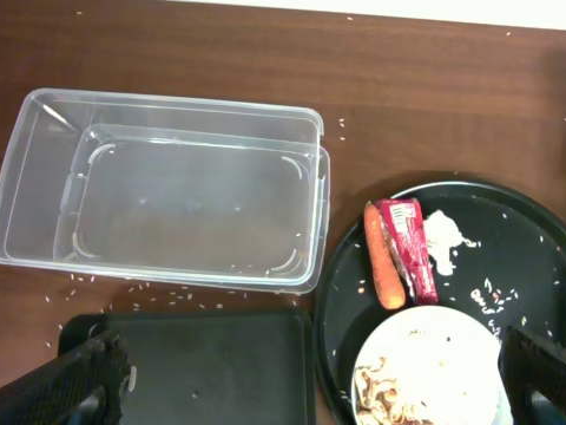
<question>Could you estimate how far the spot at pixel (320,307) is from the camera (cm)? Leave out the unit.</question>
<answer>45.3</answer>
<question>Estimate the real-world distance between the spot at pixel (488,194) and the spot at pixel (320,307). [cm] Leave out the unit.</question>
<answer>25.7</answer>
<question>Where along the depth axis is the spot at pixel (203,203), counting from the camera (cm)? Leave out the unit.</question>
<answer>49.5</answer>
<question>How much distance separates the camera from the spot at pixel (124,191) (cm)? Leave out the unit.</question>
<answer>50.4</answer>
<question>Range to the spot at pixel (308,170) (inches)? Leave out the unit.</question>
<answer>19.5</answer>
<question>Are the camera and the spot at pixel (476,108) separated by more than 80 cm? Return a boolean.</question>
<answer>false</answer>
